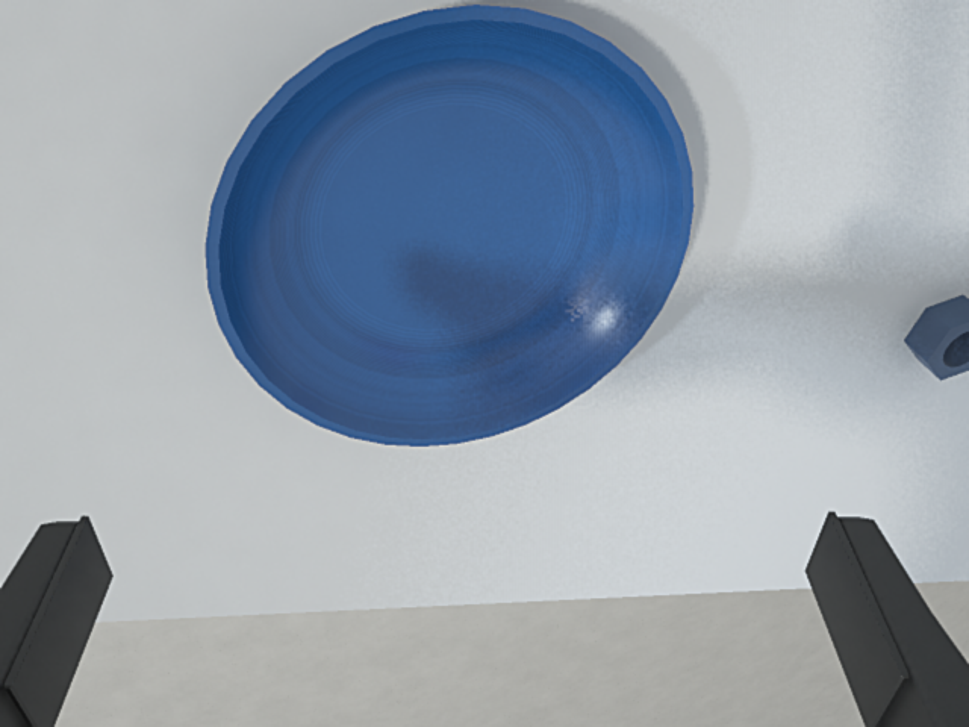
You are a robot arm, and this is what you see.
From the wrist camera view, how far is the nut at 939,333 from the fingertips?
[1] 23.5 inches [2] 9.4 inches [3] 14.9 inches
[2] 9.4 inches
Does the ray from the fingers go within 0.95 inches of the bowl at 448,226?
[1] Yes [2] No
[1] Yes
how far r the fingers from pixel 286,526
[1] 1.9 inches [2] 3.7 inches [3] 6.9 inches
[3] 6.9 inches
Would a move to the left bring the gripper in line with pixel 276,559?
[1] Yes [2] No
[1] Yes
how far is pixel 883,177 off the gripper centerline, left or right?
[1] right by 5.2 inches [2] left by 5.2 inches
[1] right by 5.2 inches
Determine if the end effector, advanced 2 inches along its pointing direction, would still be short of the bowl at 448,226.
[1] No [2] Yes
[2] Yes
